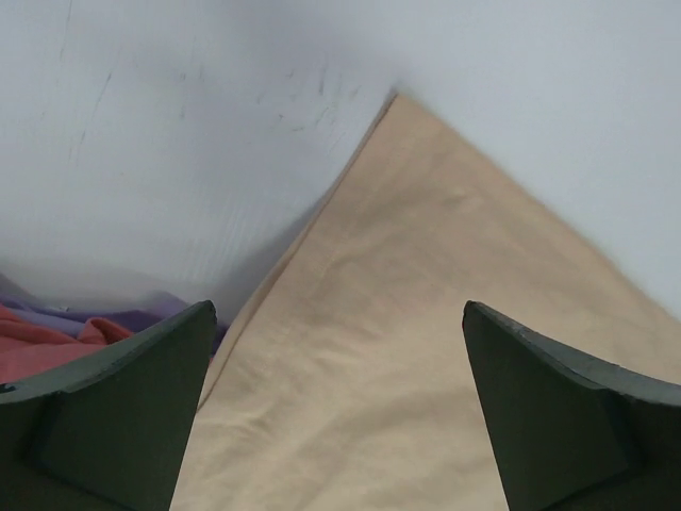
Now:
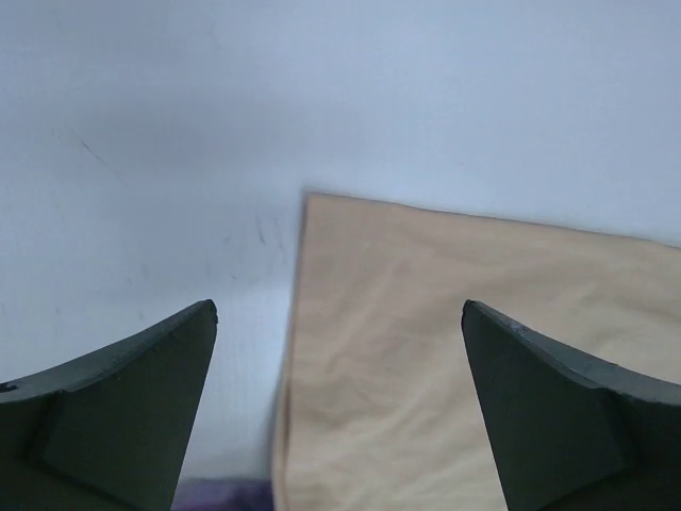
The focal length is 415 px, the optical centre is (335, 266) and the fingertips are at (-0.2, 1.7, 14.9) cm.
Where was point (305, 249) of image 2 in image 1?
[369, 143]
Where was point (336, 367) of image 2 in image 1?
[343, 268]
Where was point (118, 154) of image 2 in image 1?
out of view
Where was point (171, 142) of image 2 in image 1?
out of view
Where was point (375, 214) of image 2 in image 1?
[446, 142]
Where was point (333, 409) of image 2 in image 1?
[318, 304]
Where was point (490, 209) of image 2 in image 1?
[544, 194]
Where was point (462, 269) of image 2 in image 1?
[503, 235]
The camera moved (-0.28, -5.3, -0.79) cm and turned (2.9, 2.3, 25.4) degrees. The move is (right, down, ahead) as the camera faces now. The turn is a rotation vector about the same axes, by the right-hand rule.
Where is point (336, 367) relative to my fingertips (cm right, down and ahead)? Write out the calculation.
Same point in image 1: (343, 268)
Lens distortion: small
Without the rotation = (343, 268) rotated by (-2.9, -2.3, -25.4) degrees = (332, 288)
Shift in y = 288 − 367 = -79 px
Pixels from centre = 288 − 266 = 22 px
Depth = (focal length × move down − pixels from centre × move ahead) ÷ shift = (415 × (-5.3) − 22 × (-0.79)) ÷ (-79) = (-2199.5 − (-17.38)) ÷ (-79) = -2182.12 ÷ (-79) = 27.6 cm
Right of the camera = (x − centre x) × depth ÷ focal length = (336 − 335) × 27.6 ÷ 415 = 0.1 cm
Down from the camera = (y − centre y) × depth ÷ focal length = (367 − 266) × 27.6 ÷ 415 = 6.7 cm
Offset = (right, down, depth) − fingertips = (0.1, 6.7, 27.6) − (-0.2, 1.7, 14.9) = (0.3, 5.0, 12.7) cm
Between the fingers? no
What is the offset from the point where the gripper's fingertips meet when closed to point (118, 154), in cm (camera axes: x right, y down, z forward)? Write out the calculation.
Same point in image 1: out of view, so can't triangulate
Depth ≈ 22.9 cm
Right of the camera = (x − centre x) × depth ÷ focal length = (118 − 335) × 22.9 ÷ 415 = -12.0 cm
Down from the camera = (y − centre y) × depth ÷ focal length = (154 − 266) × 22.9 ÷ 415 = -6.2 cm
Offset = (right, down, depth) − fingertips = (-12.0, -6.2, 22.9) − (-0.2, 1.7, 14.9) = (-11.8, -7.9, 8.0) cm
Between the fingers? no
